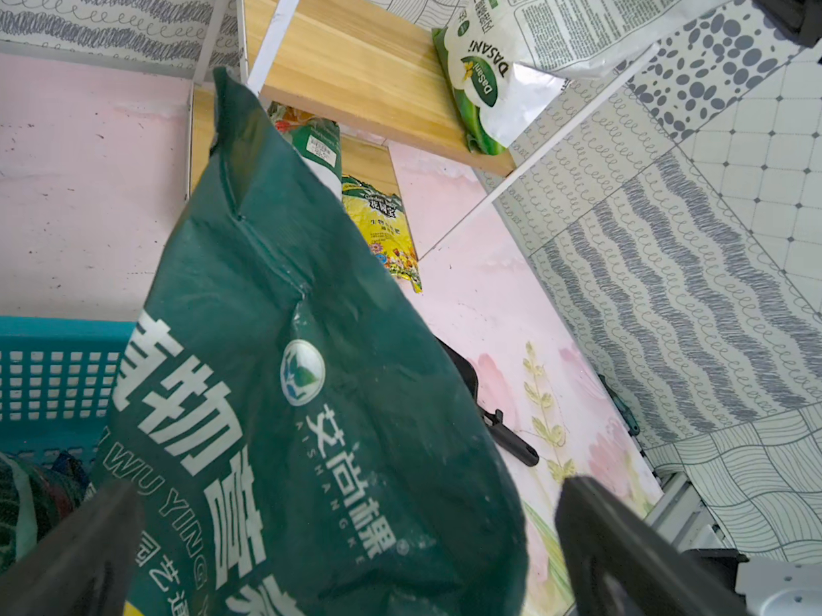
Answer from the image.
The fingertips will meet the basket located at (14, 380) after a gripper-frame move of 22 cm to the left, 11 cm down and 16 cm forward.
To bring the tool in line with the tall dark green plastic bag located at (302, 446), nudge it left.
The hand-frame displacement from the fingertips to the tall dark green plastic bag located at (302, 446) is 2 cm to the left, 3 cm down and 4 cm forward.
